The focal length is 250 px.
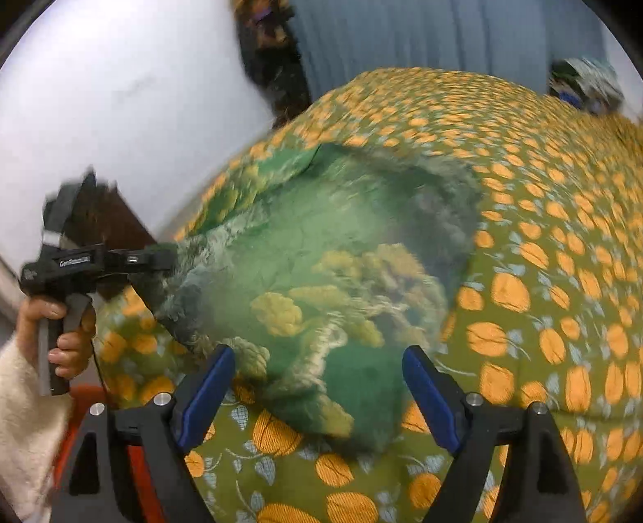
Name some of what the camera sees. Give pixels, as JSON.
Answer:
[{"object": "orange-flowered bedspread", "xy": [547, 280]}]

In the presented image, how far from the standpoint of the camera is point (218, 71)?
150.4cm

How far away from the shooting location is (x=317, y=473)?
14.8cm

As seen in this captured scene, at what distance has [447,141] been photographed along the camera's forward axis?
0.464 metres

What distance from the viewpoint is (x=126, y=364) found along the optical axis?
0.273m

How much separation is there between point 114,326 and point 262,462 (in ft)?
1.196

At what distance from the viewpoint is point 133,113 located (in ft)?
3.586

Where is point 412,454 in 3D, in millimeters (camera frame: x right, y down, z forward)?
(70, 143, 140)

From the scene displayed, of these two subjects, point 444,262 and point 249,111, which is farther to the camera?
point 249,111

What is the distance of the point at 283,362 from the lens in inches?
5.98

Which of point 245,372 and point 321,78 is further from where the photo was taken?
point 321,78

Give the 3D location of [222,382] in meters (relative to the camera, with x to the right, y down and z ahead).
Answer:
(-0.042, 0.051, 0.092)

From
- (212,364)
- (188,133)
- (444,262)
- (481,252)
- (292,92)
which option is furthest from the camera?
(292,92)

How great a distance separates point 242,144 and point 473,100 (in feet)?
6.335

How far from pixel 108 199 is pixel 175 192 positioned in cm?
89.7

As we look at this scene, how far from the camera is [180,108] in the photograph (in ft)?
4.549

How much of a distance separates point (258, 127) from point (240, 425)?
246.4 centimetres

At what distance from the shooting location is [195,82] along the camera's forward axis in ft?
4.548
